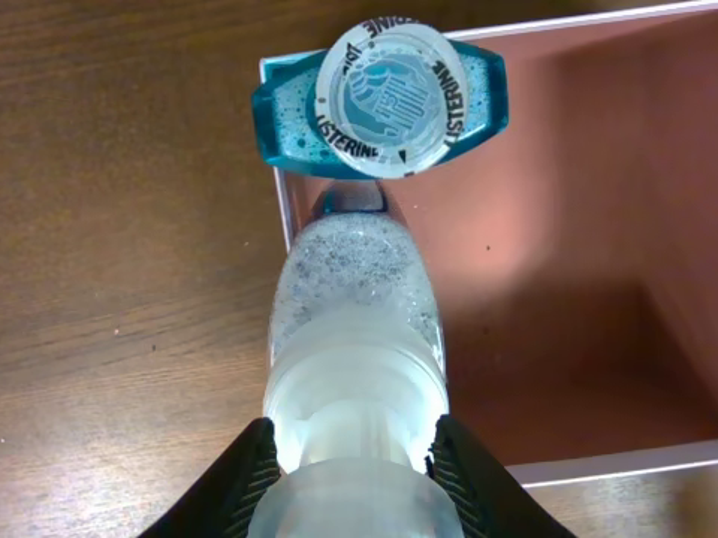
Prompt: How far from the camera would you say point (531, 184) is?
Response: 10.8 in.

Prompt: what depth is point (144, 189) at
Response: 10.8 in.

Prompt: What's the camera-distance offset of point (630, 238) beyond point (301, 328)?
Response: 6.6 in.

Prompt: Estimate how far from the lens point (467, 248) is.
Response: 11.2 in.

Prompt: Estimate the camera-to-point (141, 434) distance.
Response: 12.4 in.

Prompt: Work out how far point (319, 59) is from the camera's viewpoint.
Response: 5.3 in.

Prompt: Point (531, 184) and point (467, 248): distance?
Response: 2.0 in.

